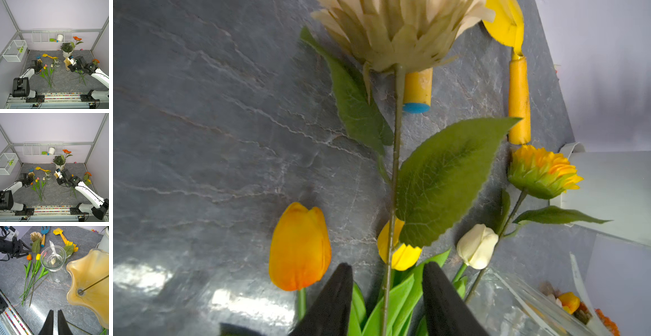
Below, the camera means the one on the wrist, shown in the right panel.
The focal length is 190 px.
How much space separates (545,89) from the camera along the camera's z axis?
32.6 centimetres

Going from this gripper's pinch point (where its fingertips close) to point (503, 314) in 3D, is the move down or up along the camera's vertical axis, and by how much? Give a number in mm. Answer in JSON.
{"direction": "down", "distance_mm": 97}

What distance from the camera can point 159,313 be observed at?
9.7 cm

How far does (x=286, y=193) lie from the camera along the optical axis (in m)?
0.124

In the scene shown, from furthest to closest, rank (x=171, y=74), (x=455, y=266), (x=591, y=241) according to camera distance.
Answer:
(x=591, y=241) > (x=455, y=266) > (x=171, y=74)

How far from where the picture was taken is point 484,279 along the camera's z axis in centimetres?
23.4

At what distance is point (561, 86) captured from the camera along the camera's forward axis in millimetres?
383

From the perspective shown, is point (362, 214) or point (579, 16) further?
point (579, 16)

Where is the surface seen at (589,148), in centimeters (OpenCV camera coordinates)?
(49.7, -3.8, 45.7)

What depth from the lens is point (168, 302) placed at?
0.098 metres

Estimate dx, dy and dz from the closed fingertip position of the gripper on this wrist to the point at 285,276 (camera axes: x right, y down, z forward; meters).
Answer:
(-0.054, 0.006, 0.007)

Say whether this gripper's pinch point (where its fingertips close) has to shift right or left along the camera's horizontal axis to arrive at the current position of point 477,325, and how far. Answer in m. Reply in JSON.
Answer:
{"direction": "right", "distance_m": 0.028}

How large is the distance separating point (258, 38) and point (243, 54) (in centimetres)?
1.2

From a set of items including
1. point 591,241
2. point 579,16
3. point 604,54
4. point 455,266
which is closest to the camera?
point 455,266

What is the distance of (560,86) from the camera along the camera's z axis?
1.258 ft

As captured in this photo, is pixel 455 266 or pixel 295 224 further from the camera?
pixel 455 266

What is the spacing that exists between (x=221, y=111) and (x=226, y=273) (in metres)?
0.087

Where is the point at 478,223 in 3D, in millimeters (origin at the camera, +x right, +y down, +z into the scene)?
(122, 70, 245)

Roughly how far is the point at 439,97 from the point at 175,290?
228mm

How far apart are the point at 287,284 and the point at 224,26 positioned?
0.136m

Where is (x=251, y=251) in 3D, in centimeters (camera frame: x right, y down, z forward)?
(-8.2, 5.0, 11.6)

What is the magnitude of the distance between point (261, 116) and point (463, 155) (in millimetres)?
119

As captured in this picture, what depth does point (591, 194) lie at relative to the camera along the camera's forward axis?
1.044 ft

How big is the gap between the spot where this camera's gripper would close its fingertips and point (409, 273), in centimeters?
7.4

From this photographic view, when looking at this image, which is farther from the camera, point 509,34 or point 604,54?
point 604,54

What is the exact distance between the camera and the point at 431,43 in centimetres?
9.5

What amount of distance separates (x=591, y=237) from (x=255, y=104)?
2.992ft
